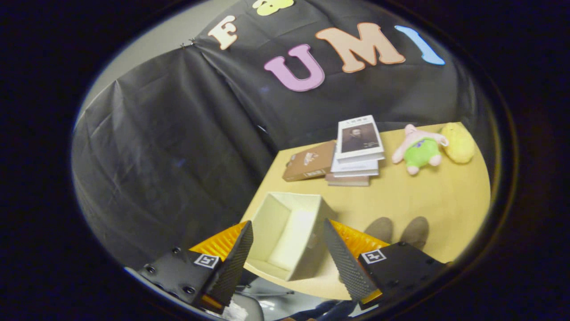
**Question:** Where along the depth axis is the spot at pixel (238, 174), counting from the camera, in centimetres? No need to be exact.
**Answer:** approx. 91 centimeters

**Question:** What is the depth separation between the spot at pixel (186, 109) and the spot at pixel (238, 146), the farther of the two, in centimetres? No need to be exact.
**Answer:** approx. 31 centimeters

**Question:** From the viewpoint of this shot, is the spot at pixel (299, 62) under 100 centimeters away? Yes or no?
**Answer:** yes

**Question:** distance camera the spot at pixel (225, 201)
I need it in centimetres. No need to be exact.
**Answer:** approx. 80 centimeters

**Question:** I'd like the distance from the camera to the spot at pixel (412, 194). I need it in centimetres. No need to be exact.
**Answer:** approx. 33 centimeters

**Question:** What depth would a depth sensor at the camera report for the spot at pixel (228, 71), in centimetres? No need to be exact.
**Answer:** approx. 77 centimeters

